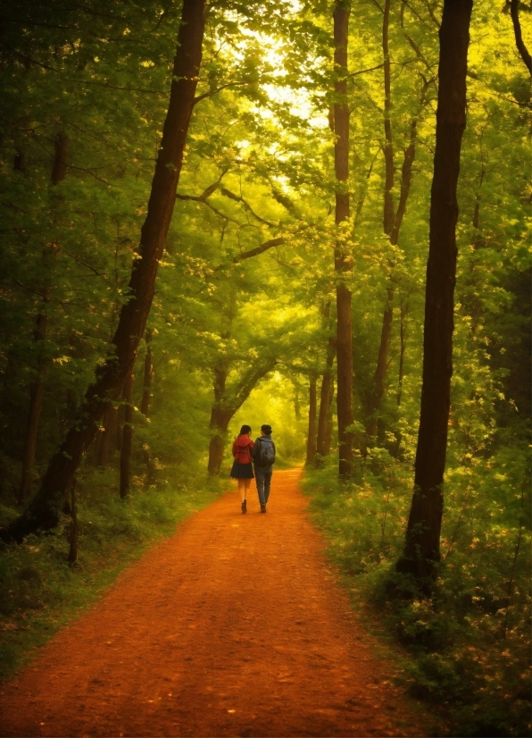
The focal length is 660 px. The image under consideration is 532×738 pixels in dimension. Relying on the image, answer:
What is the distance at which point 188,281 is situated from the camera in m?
15.8

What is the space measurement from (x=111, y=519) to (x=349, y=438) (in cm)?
807

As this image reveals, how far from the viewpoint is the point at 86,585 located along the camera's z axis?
9172mm

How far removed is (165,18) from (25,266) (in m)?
4.60

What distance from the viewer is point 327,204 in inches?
701

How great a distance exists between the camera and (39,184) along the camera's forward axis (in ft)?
35.8

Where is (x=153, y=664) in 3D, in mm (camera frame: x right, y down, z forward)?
(-1050, 2766, 6148)

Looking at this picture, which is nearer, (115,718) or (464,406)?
(115,718)

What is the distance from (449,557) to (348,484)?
30.6 ft

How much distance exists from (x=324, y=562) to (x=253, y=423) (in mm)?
42810

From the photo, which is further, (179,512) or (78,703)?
(179,512)

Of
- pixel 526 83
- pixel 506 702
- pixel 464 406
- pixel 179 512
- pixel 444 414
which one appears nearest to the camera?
pixel 506 702

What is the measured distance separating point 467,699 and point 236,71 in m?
10.4

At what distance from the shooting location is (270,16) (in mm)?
11211

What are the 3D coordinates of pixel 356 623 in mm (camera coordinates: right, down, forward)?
(1040, 2914, 7523)

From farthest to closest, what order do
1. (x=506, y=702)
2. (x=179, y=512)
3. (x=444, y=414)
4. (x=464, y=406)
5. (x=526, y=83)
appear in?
(x=526, y=83) → (x=179, y=512) → (x=464, y=406) → (x=444, y=414) → (x=506, y=702)

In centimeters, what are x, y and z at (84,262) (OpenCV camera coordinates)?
(-316, -186, 1141)

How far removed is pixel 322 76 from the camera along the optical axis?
11320 mm

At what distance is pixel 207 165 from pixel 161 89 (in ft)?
36.4

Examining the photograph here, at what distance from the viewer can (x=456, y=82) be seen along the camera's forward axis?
27.1 ft

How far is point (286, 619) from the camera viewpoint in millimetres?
7617

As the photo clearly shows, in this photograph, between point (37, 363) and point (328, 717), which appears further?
point (37, 363)

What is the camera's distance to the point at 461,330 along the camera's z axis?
15867 millimetres
